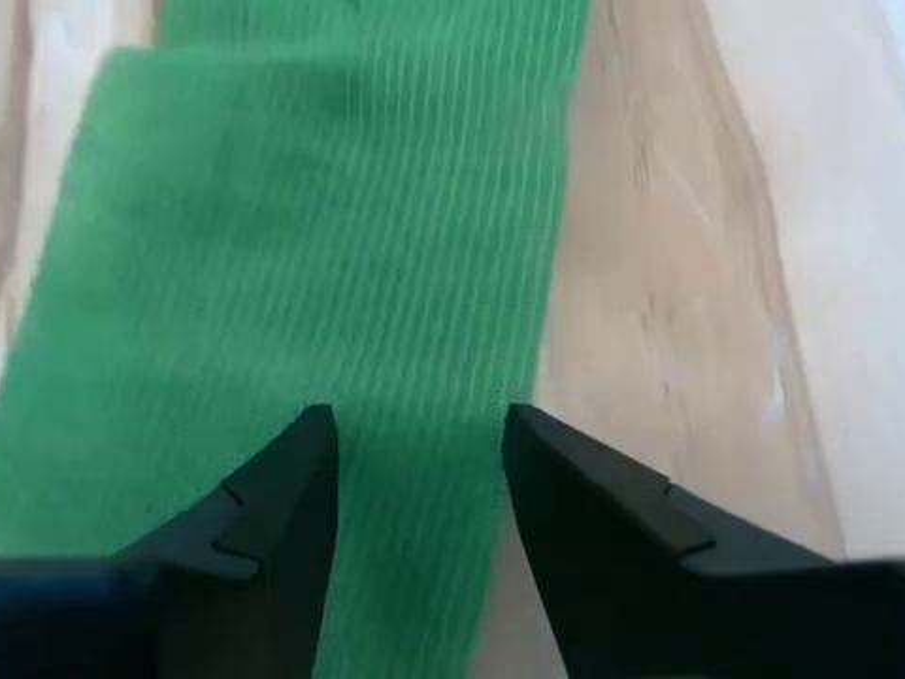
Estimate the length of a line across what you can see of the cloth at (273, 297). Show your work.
True size ≈ 10.2 cm
Edge pixels: (48, 247), (534, 356)
Size in the image = √((534 − 48)² + (356 − 247)²) = 498 px
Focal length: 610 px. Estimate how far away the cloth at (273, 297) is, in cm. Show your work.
Depth = focal length × true size ÷ size in the image = 610 × 10.2 ÷ 498 = 12.5 cm
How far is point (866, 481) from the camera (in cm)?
11.1
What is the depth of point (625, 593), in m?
0.07
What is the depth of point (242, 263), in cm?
12.5
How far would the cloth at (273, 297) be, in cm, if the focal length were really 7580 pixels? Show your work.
Depth = focal length × true size ÷ size in the image = 7580 × 10.2 ÷ 498 = 155.3 cm
